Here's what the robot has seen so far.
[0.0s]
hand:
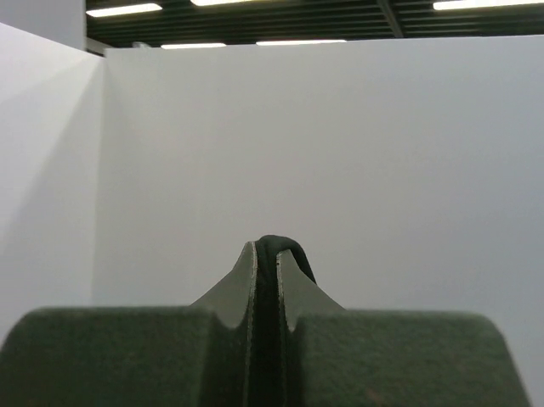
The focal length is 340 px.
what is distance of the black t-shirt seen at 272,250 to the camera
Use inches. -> 5.3 in
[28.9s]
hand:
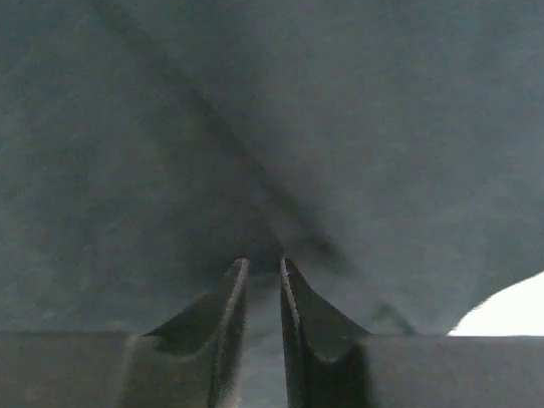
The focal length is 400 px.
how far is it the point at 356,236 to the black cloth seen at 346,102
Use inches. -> 2.2 in
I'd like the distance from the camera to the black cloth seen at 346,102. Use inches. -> 5.1 in
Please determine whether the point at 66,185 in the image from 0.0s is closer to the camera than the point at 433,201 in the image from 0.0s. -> No
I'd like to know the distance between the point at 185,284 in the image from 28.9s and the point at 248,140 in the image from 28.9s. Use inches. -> 2.4 in
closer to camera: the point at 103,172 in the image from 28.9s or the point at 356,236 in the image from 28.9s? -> The point at 103,172 in the image from 28.9s
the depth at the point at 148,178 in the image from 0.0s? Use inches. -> 35.1 in
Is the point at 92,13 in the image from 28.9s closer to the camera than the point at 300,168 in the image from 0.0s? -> Yes
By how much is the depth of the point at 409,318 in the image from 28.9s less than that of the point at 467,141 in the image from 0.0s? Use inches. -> 16.4 in
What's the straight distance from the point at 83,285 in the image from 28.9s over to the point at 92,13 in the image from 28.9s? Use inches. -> 3.5 in
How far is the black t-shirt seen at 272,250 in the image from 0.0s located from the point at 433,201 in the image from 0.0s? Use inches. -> 23.0 in
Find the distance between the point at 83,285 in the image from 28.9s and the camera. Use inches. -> 5.5 in
